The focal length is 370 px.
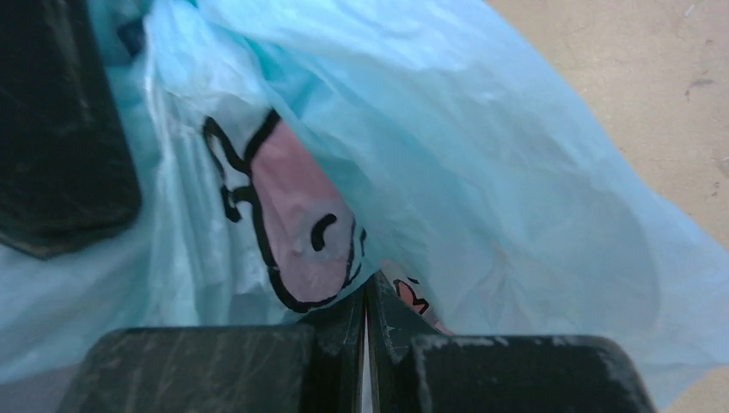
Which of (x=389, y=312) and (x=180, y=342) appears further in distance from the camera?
(x=389, y=312)

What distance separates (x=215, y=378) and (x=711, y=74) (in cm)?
33.1

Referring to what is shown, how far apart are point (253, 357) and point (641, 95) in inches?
12.06

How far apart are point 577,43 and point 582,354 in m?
0.30

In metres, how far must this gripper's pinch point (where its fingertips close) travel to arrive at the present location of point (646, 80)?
0.24

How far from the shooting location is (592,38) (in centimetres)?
26.8

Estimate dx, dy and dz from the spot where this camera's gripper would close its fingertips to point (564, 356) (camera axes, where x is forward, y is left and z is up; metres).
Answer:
(-0.116, -0.019, 0.013)

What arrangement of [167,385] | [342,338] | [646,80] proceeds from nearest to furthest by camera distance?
[167,385] → [342,338] → [646,80]

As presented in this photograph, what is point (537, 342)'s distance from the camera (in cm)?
3.4

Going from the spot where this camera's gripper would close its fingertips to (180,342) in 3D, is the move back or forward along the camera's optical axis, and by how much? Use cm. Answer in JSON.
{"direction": "back", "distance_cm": 11.4}

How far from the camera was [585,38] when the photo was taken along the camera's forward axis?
0.883 feet

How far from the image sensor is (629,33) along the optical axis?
0.853 feet

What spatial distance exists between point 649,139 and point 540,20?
0.12m

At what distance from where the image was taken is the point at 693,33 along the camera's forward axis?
248 millimetres

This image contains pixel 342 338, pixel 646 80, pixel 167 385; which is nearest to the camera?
pixel 167 385

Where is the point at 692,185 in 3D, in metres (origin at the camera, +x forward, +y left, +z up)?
(0.233, -0.203, 0.017)

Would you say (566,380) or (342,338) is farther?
(342,338)

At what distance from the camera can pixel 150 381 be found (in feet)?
0.10

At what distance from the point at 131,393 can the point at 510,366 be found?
0.104 ft

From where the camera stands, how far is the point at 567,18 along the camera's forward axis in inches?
10.85

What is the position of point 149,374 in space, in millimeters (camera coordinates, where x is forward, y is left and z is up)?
(31, 19, -14)

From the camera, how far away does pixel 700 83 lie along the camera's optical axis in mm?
241

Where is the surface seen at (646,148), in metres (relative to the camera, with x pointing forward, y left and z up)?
(0.245, -0.182, 0.042)

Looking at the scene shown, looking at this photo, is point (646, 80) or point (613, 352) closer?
point (613, 352)

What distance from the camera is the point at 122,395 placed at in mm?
30
